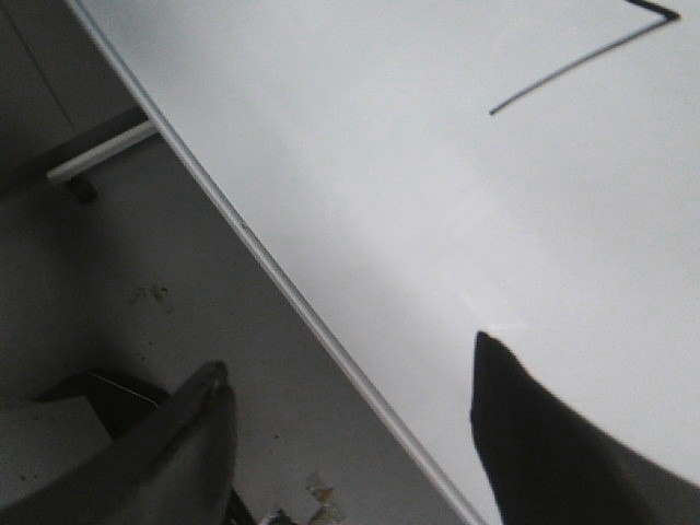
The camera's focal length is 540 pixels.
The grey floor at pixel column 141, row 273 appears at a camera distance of 111.2 centimetres.
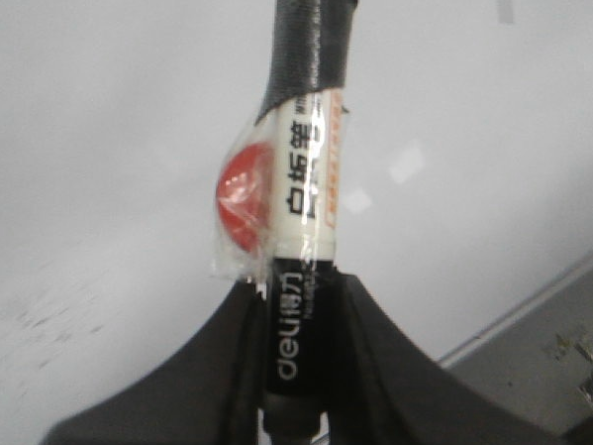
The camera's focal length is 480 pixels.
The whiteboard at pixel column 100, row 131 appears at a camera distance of 24.3 centimetres.
